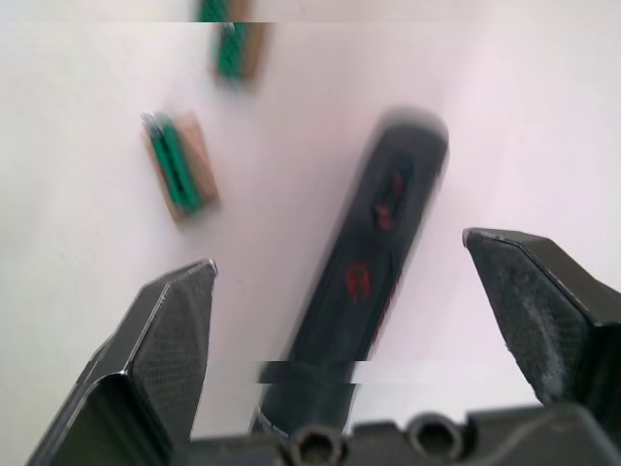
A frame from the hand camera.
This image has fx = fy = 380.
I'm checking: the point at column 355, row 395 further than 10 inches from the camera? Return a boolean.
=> False
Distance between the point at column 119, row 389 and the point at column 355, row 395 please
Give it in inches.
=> 5.0
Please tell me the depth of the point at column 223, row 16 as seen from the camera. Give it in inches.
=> 6.9
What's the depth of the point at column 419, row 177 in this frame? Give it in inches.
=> 5.7
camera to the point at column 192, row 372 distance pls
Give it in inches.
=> 3.3
